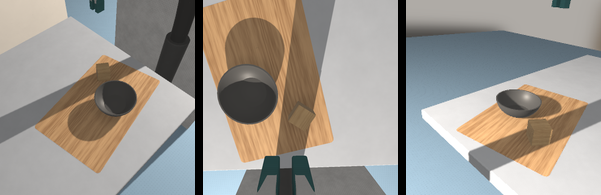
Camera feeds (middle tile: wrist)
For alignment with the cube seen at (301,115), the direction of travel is right.
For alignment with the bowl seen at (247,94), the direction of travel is left.
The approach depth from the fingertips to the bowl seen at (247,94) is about 0.273 m.
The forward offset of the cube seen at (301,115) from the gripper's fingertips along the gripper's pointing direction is 0.232 m.
